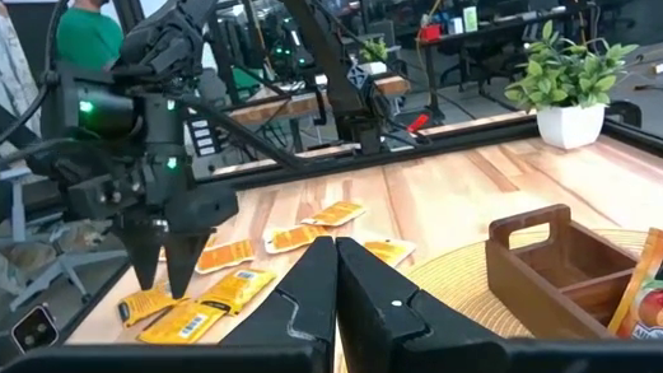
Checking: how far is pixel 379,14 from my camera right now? 409.9 centimeters
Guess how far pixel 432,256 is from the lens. 44.7 centimeters
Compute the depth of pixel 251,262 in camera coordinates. 50.7 centimeters
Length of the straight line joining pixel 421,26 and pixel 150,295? 421.9 centimeters
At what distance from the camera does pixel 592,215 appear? 46.3 centimeters
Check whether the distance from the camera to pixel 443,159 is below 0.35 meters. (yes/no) No
